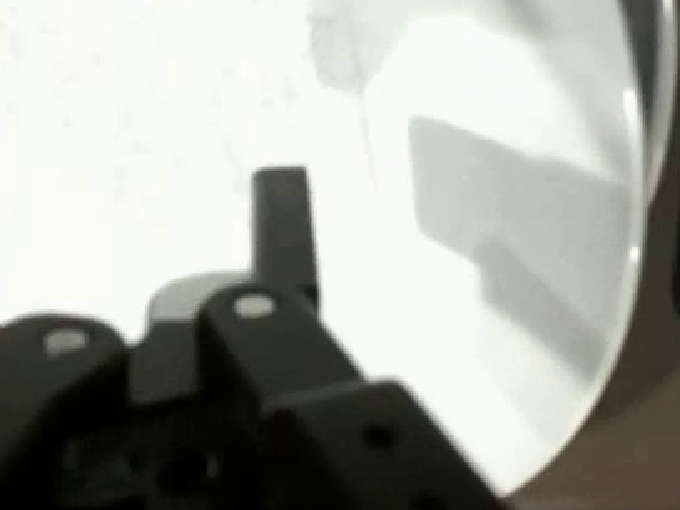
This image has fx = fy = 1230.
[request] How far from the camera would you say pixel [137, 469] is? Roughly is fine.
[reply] 12 cm
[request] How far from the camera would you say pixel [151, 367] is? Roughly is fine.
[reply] 12 cm
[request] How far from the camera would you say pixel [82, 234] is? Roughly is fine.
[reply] 25 cm
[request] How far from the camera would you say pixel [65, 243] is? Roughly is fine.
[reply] 26 cm
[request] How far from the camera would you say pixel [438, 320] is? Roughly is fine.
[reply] 20 cm
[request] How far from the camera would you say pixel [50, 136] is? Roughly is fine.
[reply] 24 cm
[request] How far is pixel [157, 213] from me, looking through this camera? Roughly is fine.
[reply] 23 cm
